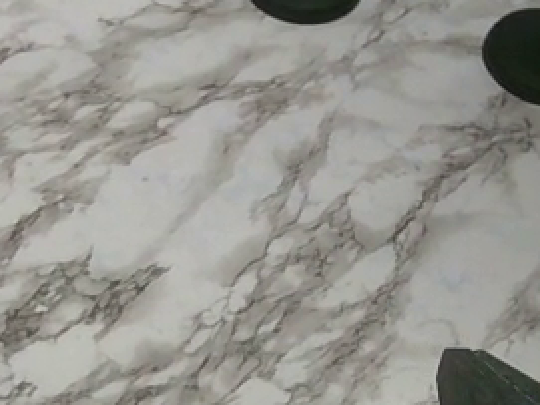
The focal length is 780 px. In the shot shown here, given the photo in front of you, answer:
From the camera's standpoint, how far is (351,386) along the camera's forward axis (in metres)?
0.51

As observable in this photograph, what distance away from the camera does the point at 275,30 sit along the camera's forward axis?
70.5cm

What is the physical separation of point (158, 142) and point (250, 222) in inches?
4.04

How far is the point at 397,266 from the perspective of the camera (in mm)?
565

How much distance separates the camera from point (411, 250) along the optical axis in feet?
1.89

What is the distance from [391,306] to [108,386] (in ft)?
0.66

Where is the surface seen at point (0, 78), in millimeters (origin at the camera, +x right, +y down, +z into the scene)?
(-221, -101, 646)

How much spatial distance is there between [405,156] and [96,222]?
0.810 ft

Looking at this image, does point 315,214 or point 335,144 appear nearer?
point 315,214

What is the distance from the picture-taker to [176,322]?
1.721 ft

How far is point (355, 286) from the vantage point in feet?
1.81

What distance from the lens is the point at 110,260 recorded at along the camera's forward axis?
1.804 feet

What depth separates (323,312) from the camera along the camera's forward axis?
21.21 inches

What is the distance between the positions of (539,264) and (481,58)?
213 millimetres

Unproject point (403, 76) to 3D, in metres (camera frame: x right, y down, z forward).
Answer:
(0.114, -0.106, 0.682)

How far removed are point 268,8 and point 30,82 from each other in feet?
0.72

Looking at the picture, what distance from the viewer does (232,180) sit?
0.60 meters

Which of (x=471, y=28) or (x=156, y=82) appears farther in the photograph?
(x=471, y=28)

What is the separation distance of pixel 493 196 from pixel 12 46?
0.41 metres

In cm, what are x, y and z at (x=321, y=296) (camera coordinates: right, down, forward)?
(3.6, 6.6, 54.5)

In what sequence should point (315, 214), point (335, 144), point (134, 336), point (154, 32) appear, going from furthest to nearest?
point (154, 32)
point (335, 144)
point (315, 214)
point (134, 336)

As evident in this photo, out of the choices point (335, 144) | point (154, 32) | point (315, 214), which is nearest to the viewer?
point (315, 214)

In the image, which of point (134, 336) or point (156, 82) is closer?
point (134, 336)
